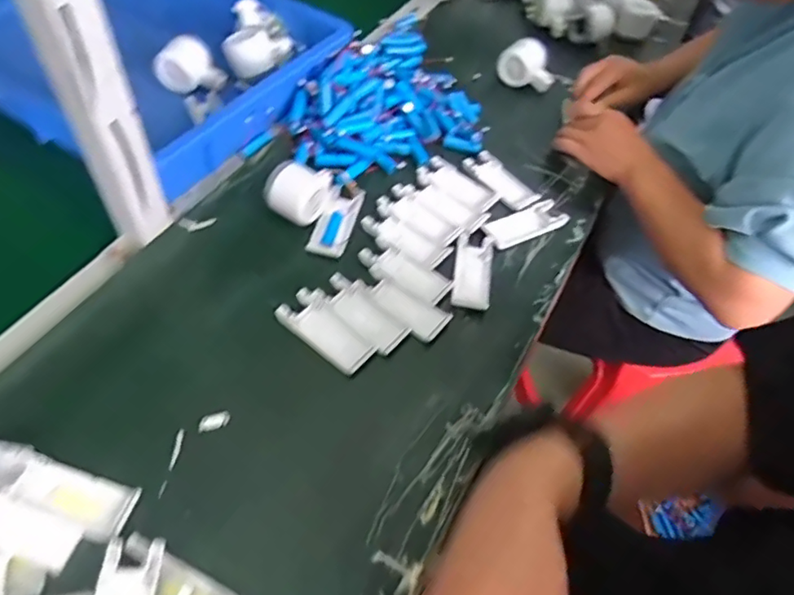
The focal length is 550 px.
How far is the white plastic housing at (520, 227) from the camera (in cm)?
67.0
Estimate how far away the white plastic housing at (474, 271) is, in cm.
61.9
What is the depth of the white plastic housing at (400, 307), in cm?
58.1
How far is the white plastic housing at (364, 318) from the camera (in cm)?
56.5
